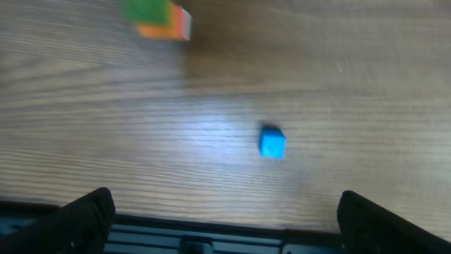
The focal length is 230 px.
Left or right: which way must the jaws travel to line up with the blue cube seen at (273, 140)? right
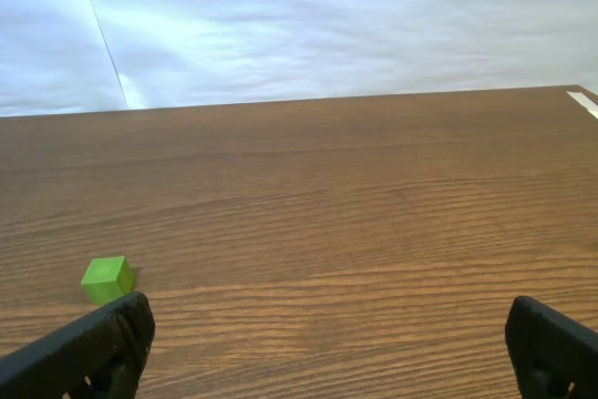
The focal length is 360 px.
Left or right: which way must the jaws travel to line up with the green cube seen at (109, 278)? left
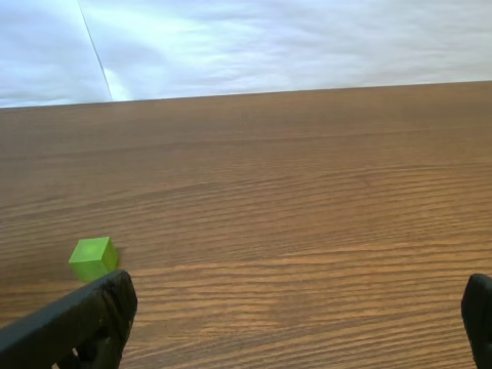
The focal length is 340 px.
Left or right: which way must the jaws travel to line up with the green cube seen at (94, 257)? left
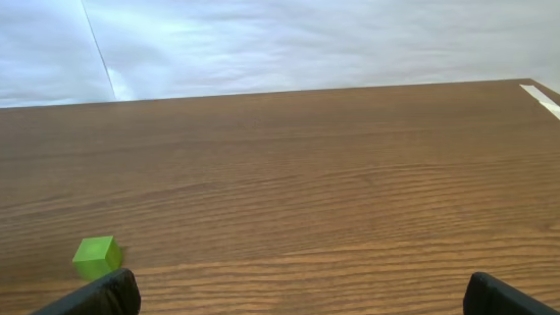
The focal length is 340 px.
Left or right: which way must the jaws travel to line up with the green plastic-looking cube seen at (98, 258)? left
